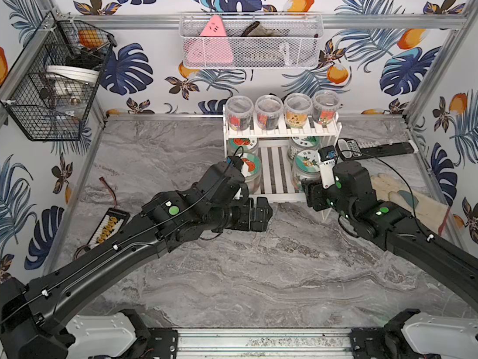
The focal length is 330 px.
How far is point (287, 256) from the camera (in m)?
0.907
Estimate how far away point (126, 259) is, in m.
0.449
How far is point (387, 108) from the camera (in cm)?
127.4
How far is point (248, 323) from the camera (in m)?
0.800
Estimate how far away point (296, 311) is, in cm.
81.7
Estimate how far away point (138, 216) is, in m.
0.490
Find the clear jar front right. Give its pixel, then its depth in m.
(298, 107), 0.795 m
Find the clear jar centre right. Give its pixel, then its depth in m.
(326, 104), 0.798 m
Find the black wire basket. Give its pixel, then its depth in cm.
(59, 89), 92.6 cm
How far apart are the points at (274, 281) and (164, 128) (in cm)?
66.8
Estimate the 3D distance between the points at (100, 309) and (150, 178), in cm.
40.1
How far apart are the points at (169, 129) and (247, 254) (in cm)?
55.1
